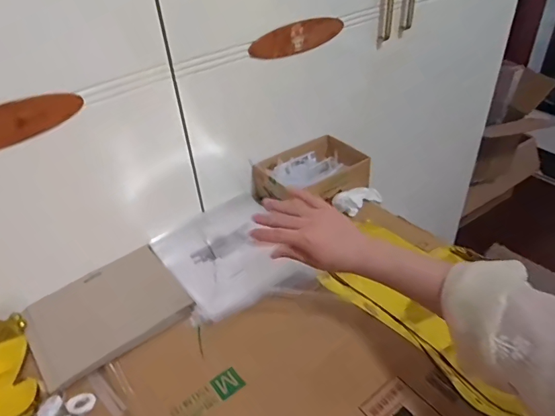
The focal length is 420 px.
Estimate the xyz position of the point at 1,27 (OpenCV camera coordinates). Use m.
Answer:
(-0.380, -0.249, 0.584)

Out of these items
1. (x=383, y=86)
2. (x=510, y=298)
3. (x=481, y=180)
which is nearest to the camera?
(x=510, y=298)

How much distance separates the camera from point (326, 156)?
88.6 centimetres

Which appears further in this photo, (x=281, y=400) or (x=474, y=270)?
(x=281, y=400)

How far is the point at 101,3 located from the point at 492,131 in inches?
55.07

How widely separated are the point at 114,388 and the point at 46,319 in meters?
0.17

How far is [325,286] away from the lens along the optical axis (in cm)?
63.9

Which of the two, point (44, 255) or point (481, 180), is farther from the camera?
point (481, 180)

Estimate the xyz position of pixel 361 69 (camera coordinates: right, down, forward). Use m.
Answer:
(0.257, -0.427, 1.303)

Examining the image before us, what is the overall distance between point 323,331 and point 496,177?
1654 millimetres

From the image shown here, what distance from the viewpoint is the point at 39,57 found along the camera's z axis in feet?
2.00

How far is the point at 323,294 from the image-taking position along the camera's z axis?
0.61 meters

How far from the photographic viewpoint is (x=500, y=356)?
0.39 metres

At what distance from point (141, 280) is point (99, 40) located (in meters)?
0.37

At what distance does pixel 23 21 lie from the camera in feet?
1.95

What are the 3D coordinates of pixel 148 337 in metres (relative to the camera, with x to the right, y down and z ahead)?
(-0.177, 0.178, 0.581)

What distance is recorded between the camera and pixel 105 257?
27.10 inches

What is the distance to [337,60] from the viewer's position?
1314mm

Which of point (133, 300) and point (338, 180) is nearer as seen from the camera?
point (133, 300)

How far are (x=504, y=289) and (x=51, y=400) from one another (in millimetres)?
525

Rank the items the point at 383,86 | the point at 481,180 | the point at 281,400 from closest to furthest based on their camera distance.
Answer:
the point at 281,400
the point at 383,86
the point at 481,180

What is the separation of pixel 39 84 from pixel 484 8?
3.354 feet

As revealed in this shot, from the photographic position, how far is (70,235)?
0.65 metres
